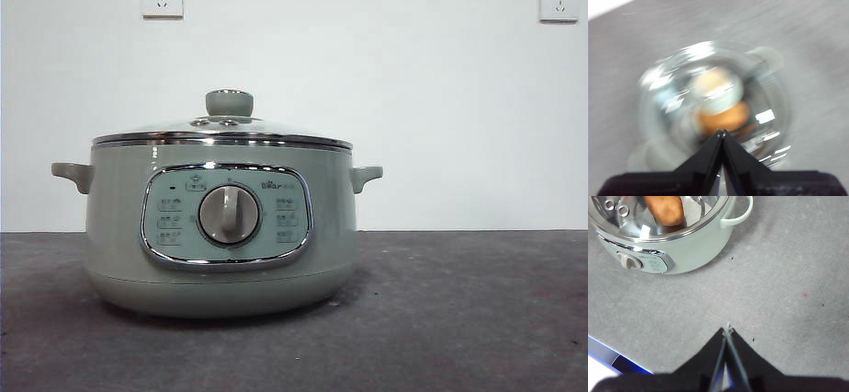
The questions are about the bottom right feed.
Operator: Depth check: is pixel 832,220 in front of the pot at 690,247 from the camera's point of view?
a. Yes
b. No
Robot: b. No
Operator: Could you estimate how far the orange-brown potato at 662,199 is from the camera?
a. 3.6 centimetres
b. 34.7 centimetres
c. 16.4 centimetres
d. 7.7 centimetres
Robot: b. 34.7 centimetres
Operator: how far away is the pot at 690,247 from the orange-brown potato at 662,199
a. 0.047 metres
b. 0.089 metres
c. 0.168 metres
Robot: b. 0.089 metres
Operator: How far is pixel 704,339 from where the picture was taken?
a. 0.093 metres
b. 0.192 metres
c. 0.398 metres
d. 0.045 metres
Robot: c. 0.398 metres
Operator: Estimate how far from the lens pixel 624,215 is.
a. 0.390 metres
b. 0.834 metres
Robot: a. 0.390 metres
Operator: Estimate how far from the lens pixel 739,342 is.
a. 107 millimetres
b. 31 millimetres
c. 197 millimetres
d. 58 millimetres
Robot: a. 107 millimetres
